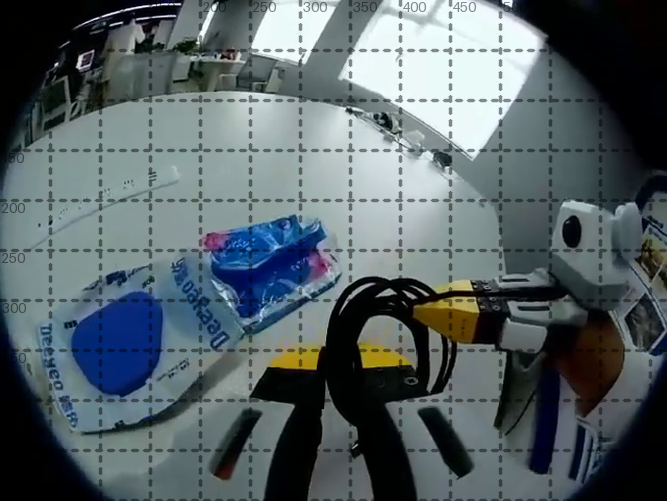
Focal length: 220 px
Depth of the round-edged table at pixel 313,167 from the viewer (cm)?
approximately 41.5 centimeters
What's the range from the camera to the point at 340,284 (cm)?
approximately 24.9 centimeters
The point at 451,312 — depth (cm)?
approximately 12.4 centimeters
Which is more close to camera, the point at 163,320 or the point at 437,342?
the point at 163,320
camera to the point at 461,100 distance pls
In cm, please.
approximately 144.0 centimeters
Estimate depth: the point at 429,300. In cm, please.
approximately 14.2 centimeters
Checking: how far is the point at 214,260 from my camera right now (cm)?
approximately 16.3 centimeters
